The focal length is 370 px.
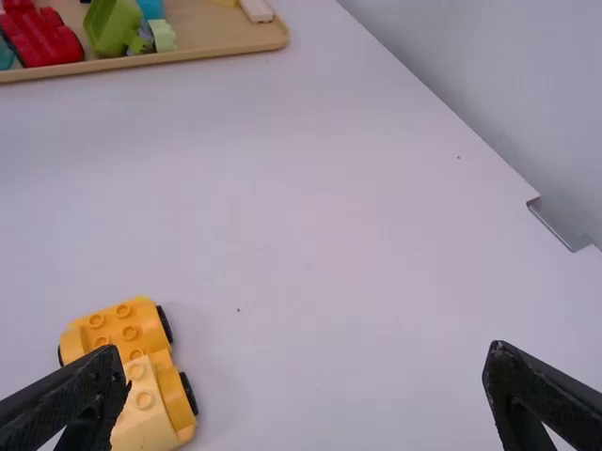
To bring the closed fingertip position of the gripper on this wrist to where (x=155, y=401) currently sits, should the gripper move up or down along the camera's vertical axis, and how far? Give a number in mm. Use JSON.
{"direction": "down", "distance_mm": 56}

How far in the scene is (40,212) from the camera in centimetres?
29.2

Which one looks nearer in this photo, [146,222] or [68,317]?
[68,317]

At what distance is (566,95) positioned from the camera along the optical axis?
36.2 centimetres

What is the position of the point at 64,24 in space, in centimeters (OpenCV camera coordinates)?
(-26.3, -22.7, 40.3)

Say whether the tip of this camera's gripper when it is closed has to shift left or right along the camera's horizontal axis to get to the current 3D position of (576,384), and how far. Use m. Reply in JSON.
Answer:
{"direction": "right", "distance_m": 0.051}

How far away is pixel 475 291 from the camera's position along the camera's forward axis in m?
0.305

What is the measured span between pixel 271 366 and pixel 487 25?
1.412 ft

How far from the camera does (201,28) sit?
48.5 centimetres

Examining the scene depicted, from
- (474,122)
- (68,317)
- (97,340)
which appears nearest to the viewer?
(97,340)

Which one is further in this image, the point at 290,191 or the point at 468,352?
the point at 290,191

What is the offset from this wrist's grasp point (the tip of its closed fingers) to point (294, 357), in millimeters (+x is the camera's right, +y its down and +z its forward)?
(-6, 53, 158)

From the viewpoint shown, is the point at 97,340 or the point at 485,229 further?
the point at 485,229

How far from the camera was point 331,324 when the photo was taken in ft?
0.890

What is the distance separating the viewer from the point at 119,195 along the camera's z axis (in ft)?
1.025

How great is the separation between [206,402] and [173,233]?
0.133 metres

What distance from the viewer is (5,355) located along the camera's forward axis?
0.229m

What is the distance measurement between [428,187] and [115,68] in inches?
14.25

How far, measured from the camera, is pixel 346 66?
19.13 inches

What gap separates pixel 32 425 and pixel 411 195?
0.341 metres

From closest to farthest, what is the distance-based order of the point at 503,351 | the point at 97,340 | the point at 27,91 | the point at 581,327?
the point at 503,351, the point at 97,340, the point at 581,327, the point at 27,91

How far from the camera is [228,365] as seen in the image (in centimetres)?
24.4

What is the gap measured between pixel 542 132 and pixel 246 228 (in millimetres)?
332

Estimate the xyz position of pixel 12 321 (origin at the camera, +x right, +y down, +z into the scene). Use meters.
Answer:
(-0.191, 0.061, 0.241)

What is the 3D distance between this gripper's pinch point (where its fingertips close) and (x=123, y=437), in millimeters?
146

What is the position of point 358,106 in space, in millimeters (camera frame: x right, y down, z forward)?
(67, -146, 436)

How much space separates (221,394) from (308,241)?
0.136 metres
